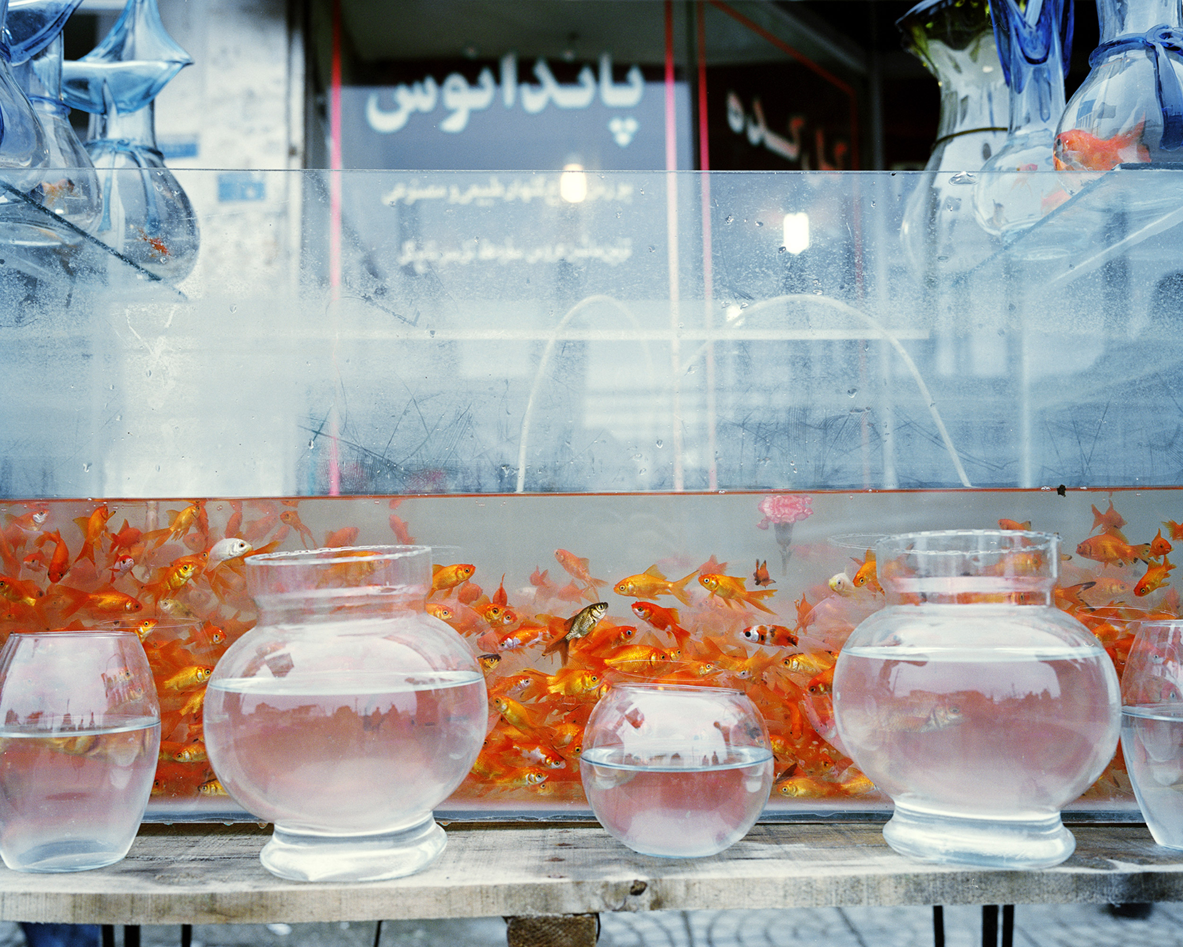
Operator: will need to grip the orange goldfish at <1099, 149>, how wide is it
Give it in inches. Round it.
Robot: The breadth of the orange goldfish at <1099, 149> is about 1 in.
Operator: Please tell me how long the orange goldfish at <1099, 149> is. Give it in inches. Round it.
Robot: Along its longest axis, the orange goldfish at <1099, 149> measures 3 in.
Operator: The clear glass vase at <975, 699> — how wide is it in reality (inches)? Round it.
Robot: Width-wise, the clear glass vase at <975, 699> comes in at 8 in.
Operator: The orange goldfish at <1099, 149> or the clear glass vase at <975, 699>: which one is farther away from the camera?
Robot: Seen from the camera, of the orange goldfish at <1099, 149> and the clear glass vase at <975, 699> the further one is the orange goldfish.
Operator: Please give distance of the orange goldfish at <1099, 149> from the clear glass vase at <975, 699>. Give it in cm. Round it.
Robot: Straight-line distance, the orange goldfish at <1099, 149> to the clear glass vase at <975, 699>: 49 cm.
